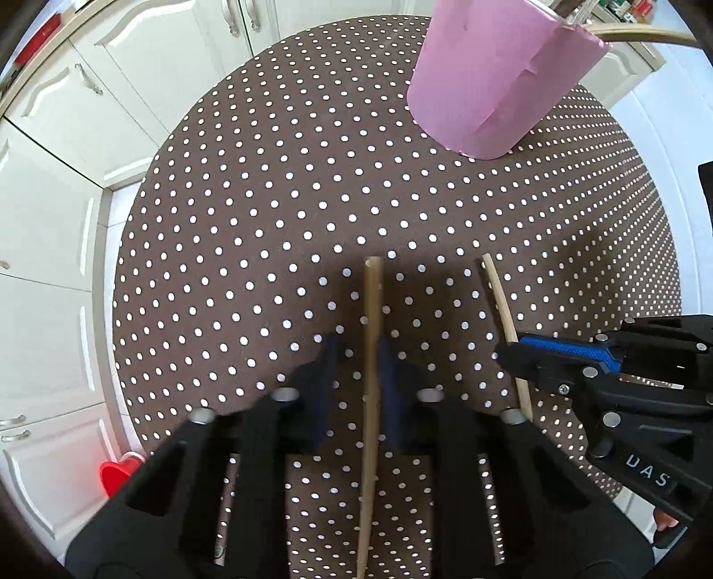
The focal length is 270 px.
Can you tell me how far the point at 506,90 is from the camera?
78 millimetres

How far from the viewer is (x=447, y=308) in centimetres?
11.5

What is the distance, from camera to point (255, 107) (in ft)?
0.405

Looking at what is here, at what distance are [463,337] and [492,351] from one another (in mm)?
18

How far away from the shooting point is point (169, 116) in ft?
1.677

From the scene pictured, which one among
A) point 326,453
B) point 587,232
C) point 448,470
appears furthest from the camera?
point 587,232

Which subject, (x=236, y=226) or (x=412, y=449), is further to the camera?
(x=236, y=226)

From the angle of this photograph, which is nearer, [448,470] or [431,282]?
[448,470]

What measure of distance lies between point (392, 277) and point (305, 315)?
40mm

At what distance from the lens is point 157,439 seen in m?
0.094

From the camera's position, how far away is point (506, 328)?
111 millimetres

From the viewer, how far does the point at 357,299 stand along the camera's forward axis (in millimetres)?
113

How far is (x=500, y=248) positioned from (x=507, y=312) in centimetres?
3.2

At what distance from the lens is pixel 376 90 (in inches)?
5.11

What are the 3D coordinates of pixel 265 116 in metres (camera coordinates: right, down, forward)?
(-0.049, -0.084, 0.123)

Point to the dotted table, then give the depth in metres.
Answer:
[267, 222], 0.115 metres

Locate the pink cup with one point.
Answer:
(495,80)

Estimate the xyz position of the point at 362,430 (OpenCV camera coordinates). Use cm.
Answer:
(0.2, 6.6, 10.5)

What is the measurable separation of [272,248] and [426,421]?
0.089 m
